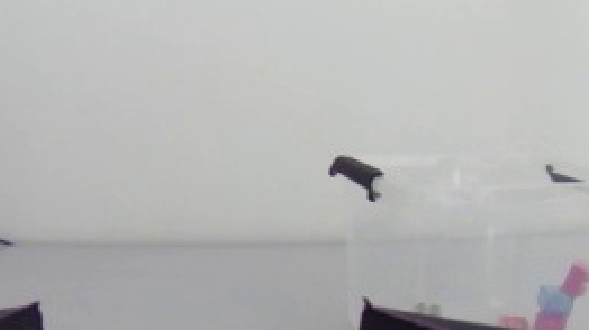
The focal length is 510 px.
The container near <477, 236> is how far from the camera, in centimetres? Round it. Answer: 40 centimetres
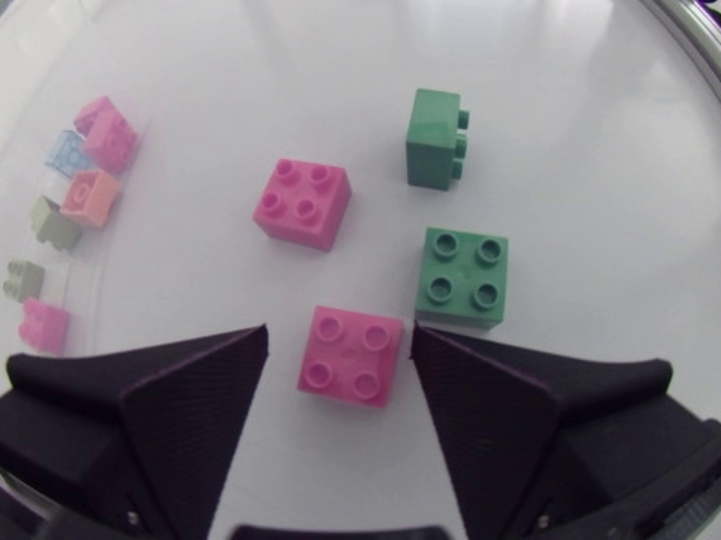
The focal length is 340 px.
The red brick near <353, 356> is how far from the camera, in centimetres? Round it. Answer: 11 centimetres
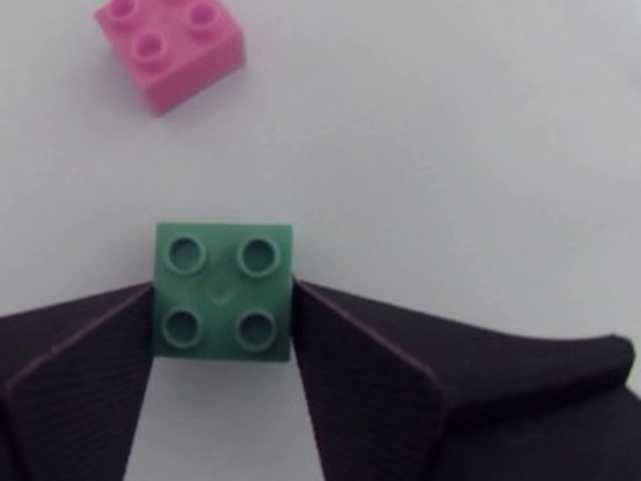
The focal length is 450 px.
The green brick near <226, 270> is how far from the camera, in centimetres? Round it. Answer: 10 centimetres
